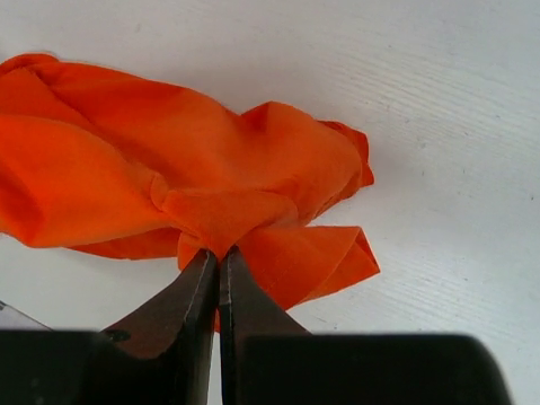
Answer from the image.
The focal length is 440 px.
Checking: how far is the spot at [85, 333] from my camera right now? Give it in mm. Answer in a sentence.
From the lens, the spot at [85, 333] is about 33 millimeters away.

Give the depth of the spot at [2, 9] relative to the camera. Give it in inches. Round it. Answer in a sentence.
The depth of the spot at [2, 9] is 17 inches.

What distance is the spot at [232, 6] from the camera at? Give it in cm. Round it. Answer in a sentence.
Relative to the camera, the spot at [232, 6] sits at a depth of 39 centimeters.

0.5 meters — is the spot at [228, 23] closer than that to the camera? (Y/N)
Y

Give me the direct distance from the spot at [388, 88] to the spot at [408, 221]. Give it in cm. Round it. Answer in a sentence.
A string stretched from the spot at [388, 88] to the spot at [408, 221] would measure 11 centimeters.

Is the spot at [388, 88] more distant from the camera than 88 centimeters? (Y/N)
N

